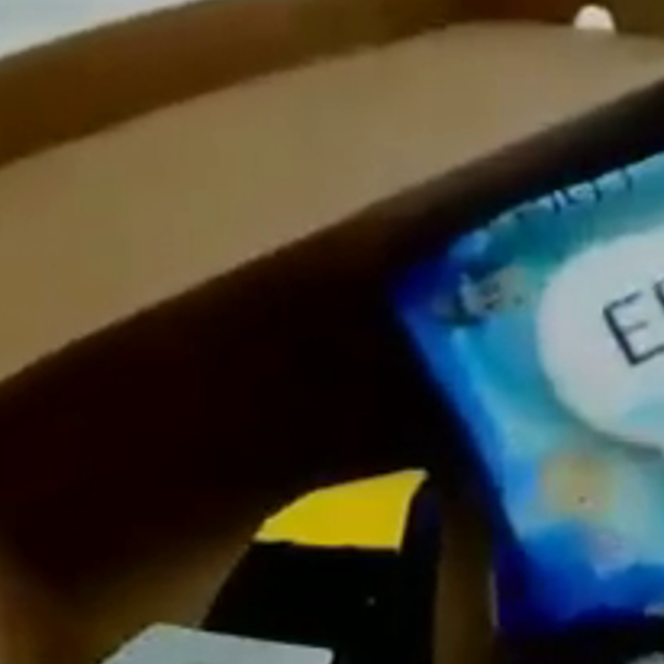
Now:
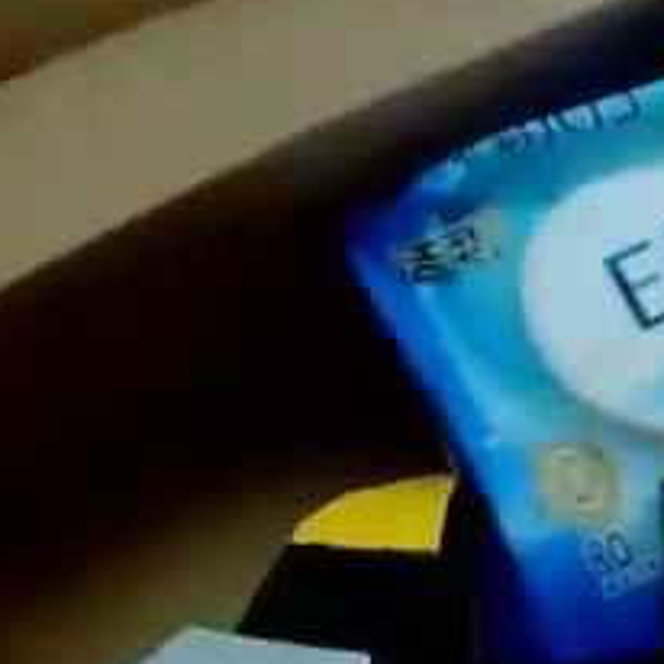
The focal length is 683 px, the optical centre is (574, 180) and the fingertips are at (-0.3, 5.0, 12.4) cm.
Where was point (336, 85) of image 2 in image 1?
[384, 168]
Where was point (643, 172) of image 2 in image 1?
[636, 236]
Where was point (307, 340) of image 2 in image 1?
[350, 375]
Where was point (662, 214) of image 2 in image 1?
[650, 271]
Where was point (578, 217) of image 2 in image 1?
[582, 274]
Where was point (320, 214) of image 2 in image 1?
[368, 272]
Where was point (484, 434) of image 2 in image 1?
[501, 447]
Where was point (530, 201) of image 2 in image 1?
[543, 261]
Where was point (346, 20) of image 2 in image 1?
[389, 105]
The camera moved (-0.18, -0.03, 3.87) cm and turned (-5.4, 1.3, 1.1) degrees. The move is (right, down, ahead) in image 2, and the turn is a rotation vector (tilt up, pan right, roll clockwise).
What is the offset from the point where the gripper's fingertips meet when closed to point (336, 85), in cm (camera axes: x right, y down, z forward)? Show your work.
In image 1: (384, 168)
Lens distortion: too large to triangulate
Estimated depth ≈ 13.2 cm
Right of the camera ≈ -4.8 cm
Down from the camera ≈ -1.9 cm
Offset = (right, down, depth) − fingertips = (-4.8, -1.9, 13.2) − (-0.3, 5.0, 12.4) = (-4.5, -6.9, 0.8) cm
Would closing now pinch that exact spot? no
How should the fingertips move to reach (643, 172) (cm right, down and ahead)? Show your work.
In image 1: (636, 236)
Lens distortion: small
Corrected for the turn = (636, 236) rotated by (5.4, -1.3, -1.1) degrees = (621, 170)
Shift in x = 621 − 643 = -22 px
Pixels from centre = 621 − 574 = 47 px
Depth = (focal length × move right − pixels from centre × move ahead) ÷ shift = (683 × (-0.18) − 47 × 3.87) ÷ (-22) = (-122.94 − 181.89) ÷ (-22) = -304.83 ÷ (-22) = 13.9 cm
Right of the camera = (x − centre x) × depth ÷ focal length = (643 − 574) × 13.9 ÷ 683 = 1.4 cm
Down from the camera = (y − centre y) × depth ÷ focal length = (172 − 180) × 13.9 ÷ 683 = -0.2 cm
Offset = (right, down, depth) − fingertips = (1.4, -0.2, 13.9) − (-0.3, 5.0, 12.4) = (1.7, -5.2, 1.5) cm
Would closing now pinch that exact spot? no
